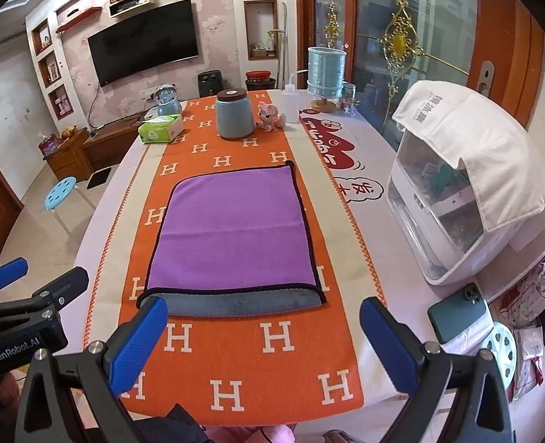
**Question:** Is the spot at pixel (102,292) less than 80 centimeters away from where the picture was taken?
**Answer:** Yes

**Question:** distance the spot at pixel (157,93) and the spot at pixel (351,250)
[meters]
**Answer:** 0.882 meters

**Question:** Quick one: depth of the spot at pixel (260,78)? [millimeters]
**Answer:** 1652 millimeters

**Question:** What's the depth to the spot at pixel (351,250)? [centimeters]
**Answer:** 39.4 centimeters

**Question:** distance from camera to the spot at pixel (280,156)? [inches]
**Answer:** 23.2 inches

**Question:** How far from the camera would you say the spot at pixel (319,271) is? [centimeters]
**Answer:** 36.9 centimeters

